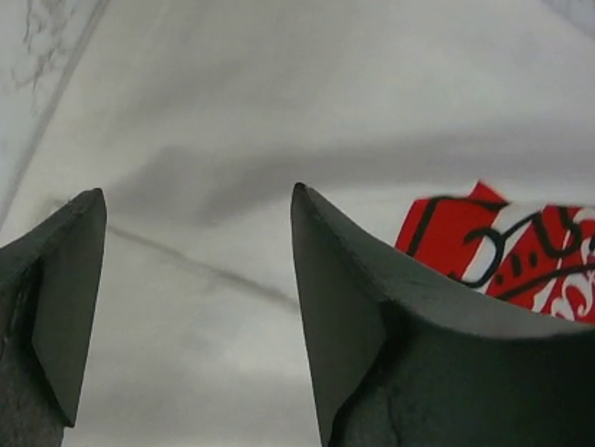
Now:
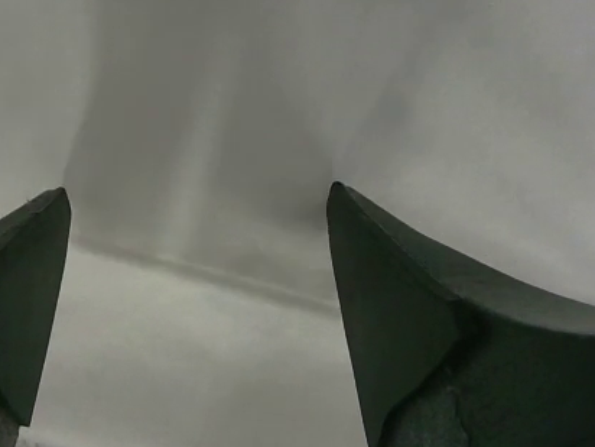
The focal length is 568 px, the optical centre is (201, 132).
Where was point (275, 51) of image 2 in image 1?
[193, 214]
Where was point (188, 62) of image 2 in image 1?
[150, 222]
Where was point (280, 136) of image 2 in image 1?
[195, 255]
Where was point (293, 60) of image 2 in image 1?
[202, 217]
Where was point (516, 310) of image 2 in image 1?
on the gripper
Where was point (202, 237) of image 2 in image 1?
[152, 315]
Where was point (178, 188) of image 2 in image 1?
[140, 289]
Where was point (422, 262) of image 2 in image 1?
on the gripper
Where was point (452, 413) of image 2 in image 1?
on the gripper
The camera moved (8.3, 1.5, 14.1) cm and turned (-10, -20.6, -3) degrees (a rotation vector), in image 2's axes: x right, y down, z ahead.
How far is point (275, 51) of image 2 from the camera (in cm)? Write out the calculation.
Match in image 1: (193, 214)
Lens distortion: small
Corrected for the turn = (193, 214) rotated by (10, 20.6, 3) degrees = (403, 120)
Parallax in x = 403 - 275 = 128 px
Pixels from centre = 403 - 201 = 202 px
Depth = (focal length × move right - pixels from centre × move ahead) / parallax = (568 × 8.3 - 202 × 14.1) / 128 = (4714.4 - 2848.2) / 128 = 1866.2 / 128 = 14.6 cm
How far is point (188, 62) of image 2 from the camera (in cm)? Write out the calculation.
Match in image 1: (150, 222)
Lens distortion: small
Corrected for the turn = (150, 222) rotated by (10, 20.6, 3) degrees = (356, 125)
Parallax in x = 356 - 188 = 168 px
Pixels from centre = 356 - 201 = 155 px
Depth = (focal length × move right - pixels from centre × move ahead) / parallax = (568 × 8.3 - 155 × 14.1) / 168 = (4714.4 - 2185.5) / 168 = 2528.9 / 168 = 15.1 cm
